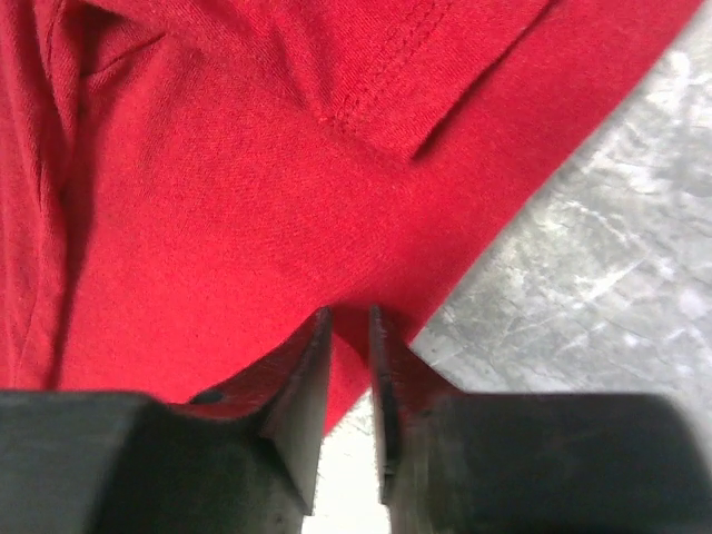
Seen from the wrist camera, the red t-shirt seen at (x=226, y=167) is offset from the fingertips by 1.6 in to the left.
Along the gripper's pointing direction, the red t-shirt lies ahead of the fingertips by 1.4 in.
